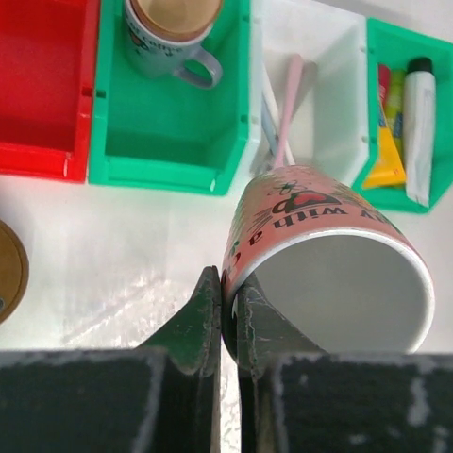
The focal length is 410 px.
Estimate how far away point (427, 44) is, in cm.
42.1
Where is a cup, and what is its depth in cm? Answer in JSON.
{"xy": [159, 56], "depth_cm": 32.1}
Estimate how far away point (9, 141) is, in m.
0.335
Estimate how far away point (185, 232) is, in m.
0.383
